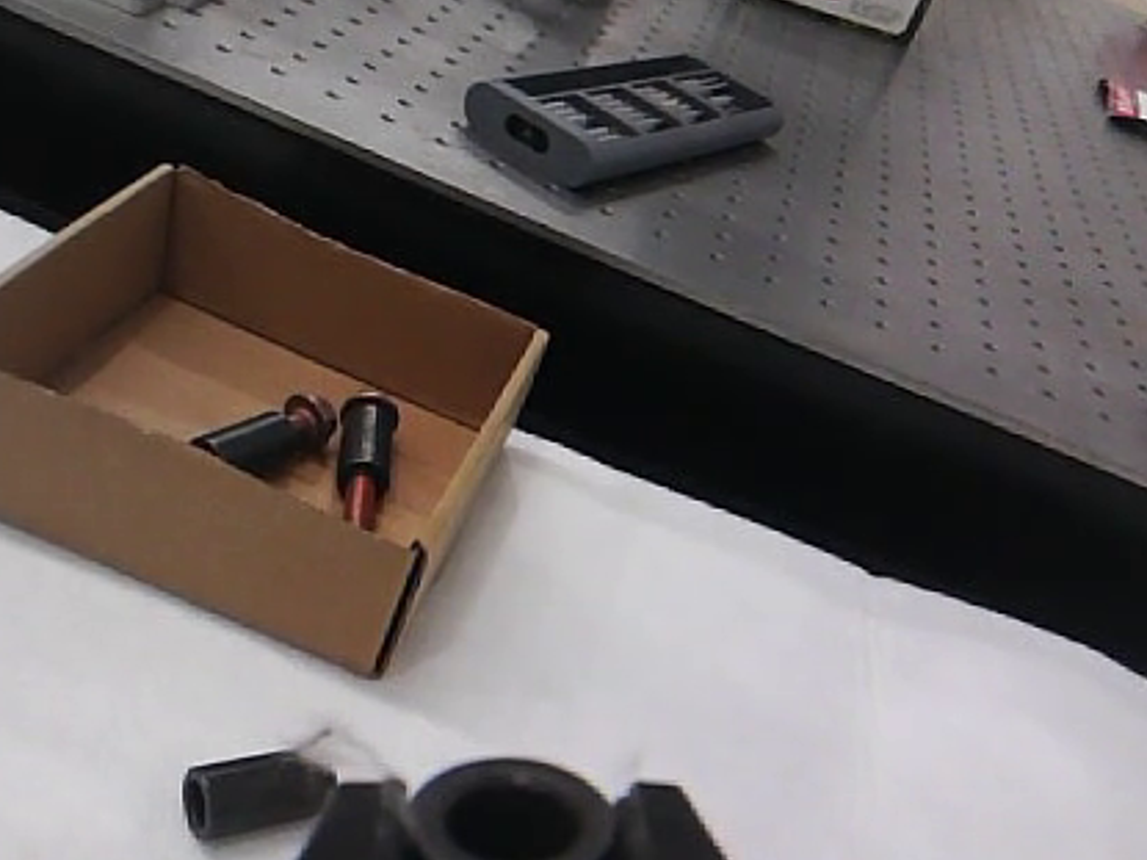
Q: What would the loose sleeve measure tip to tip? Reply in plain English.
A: Maybe 38 mm.
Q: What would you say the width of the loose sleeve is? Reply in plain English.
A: I'd say 19 mm.
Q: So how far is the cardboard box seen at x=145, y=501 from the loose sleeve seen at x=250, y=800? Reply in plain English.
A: I'd say 96 mm.
